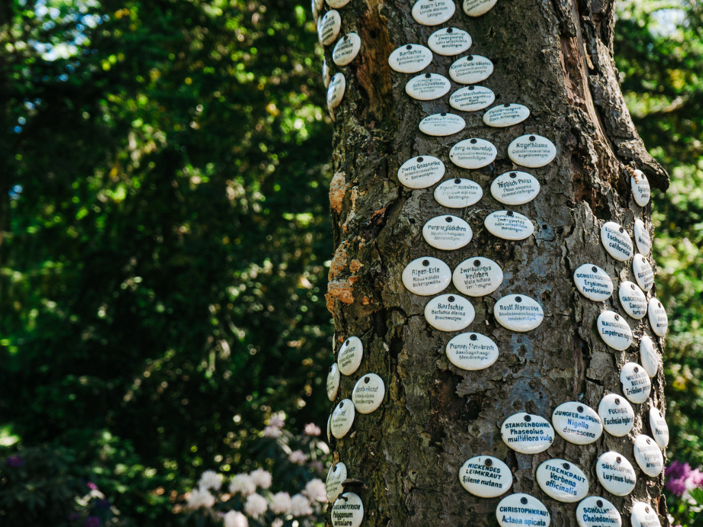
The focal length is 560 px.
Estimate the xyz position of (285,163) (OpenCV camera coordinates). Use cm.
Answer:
(-60, -91, 500)

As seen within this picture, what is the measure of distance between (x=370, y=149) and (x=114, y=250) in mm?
4907

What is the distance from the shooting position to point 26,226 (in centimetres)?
698

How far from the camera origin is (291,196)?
15.5 feet

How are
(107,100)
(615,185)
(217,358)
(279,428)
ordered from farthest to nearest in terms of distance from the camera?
(217,358) → (107,100) → (279,428) → (615,185)

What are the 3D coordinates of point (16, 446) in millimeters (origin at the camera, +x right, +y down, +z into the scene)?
(-2587, 1411, 4256)

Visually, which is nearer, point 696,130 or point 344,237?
point 344,237

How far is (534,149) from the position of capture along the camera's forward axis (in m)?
1.21

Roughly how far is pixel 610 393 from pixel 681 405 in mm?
4390

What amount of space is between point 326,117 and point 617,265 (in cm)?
463

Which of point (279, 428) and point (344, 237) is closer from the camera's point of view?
point (344, 237)

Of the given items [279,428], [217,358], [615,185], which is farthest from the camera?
[217,358]

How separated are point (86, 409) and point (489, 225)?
17.6 feet

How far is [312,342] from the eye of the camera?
187 inches

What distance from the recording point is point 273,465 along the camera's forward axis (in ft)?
11.7

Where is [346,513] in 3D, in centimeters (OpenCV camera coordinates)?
(-1, 49, 111)

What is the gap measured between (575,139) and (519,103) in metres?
0.14

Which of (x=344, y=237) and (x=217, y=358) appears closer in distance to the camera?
(x=344, y=237)

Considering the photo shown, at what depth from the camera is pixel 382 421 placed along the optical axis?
3.68ft

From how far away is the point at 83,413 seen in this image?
213 inches

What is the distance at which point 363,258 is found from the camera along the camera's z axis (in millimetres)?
1227

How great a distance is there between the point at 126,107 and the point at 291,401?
11.6ft

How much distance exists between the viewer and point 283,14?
5.37 meters
